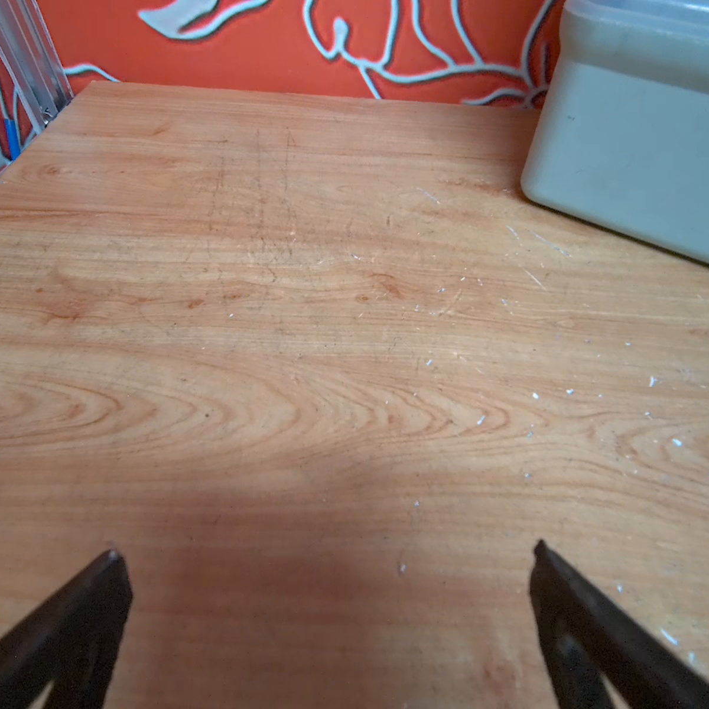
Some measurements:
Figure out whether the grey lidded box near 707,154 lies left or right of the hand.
right

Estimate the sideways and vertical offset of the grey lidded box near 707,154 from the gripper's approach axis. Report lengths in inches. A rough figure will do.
8 right; 3 up

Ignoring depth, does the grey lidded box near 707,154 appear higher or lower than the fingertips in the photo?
higher

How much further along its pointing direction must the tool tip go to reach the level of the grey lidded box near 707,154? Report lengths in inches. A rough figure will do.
7

